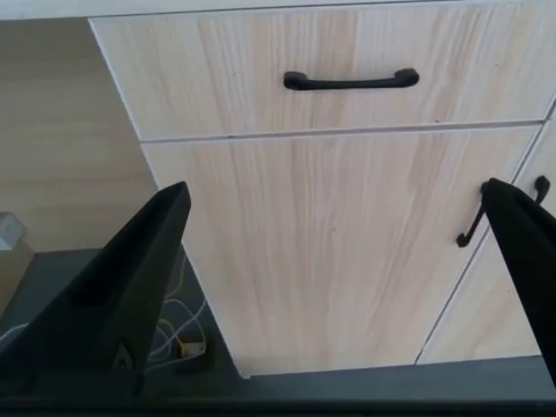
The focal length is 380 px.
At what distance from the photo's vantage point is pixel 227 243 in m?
0.576

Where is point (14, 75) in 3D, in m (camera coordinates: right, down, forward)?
(-0.530, -0.268, 0.813)

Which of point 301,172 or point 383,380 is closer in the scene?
point 301,172

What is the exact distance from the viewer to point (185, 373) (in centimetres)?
98.9

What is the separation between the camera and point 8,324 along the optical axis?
111.9 cm

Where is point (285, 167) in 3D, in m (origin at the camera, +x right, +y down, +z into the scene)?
(0.010, -0.049, 0.455)

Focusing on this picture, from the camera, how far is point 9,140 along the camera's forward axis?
93.4 centimetres

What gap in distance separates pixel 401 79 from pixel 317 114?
90mm

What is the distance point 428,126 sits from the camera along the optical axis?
414 mm

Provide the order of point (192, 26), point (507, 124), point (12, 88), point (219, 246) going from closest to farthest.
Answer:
point (192, 26) < point (507, 124) < point (219, 246) < point (12, 88)

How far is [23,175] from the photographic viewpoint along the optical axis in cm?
101.8

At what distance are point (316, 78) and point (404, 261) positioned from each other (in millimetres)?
395

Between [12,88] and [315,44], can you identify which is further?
[12,88]

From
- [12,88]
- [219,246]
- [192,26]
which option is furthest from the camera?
[12,88]

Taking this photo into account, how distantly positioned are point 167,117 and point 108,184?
0.743 m

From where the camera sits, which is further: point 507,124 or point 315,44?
point 507,124

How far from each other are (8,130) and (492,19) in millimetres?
992

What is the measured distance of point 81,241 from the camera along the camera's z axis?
4.063 feet

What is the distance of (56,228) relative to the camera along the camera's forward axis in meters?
1.187

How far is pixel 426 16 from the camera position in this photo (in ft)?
1.047

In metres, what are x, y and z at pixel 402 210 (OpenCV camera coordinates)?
(0.178, 0.003, 0.529)

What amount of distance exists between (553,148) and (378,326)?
51.4 cm

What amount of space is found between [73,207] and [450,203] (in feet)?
3.317
